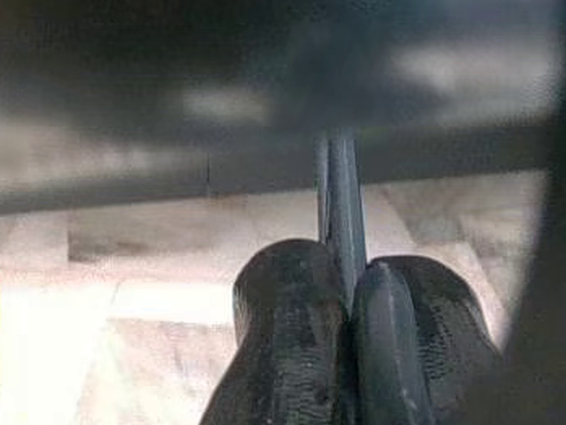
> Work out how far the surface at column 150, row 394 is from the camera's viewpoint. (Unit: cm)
91.6 cm
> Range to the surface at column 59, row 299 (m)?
1.010 m
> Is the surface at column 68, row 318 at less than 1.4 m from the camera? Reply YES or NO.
YES
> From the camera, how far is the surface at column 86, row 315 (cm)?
99.3 cm
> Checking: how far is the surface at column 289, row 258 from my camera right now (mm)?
89 mm
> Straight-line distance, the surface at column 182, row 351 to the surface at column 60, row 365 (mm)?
170 mm
